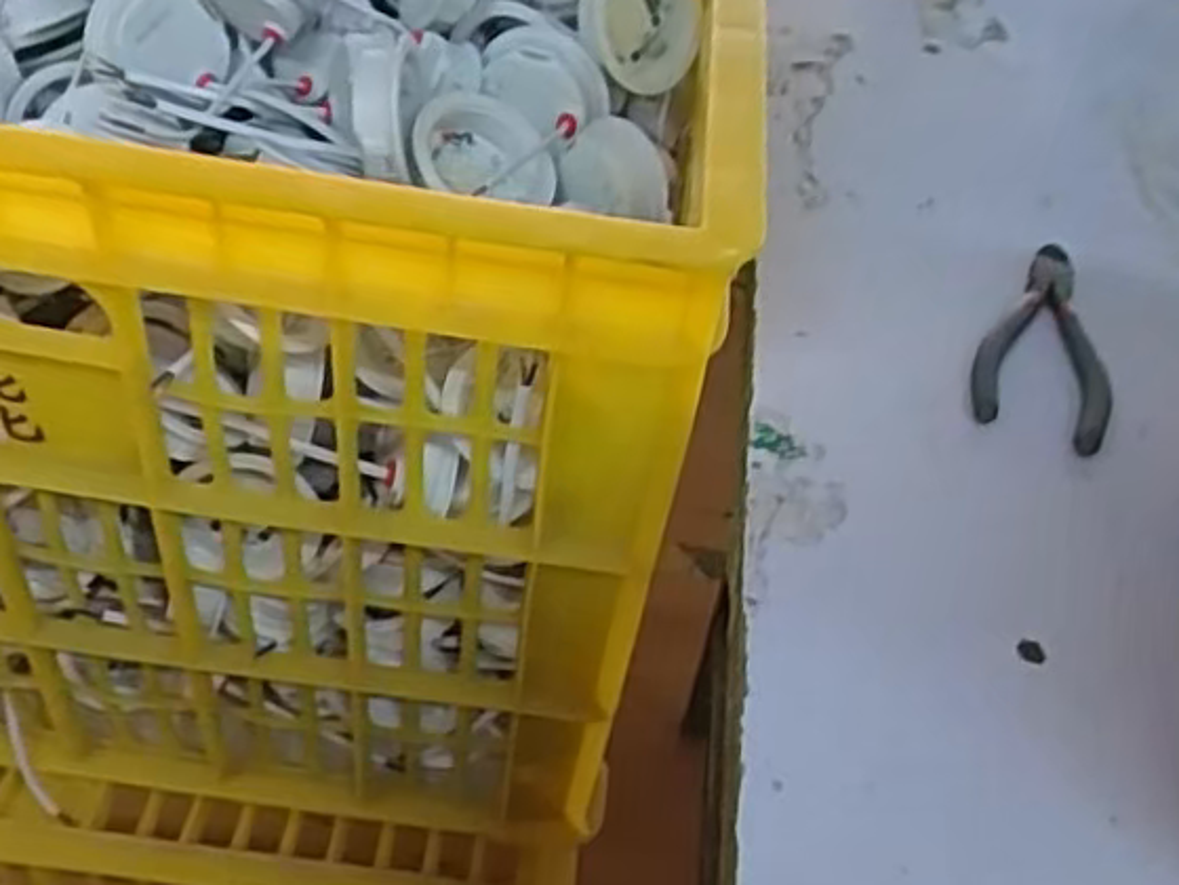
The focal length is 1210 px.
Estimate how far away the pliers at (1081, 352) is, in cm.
47.7
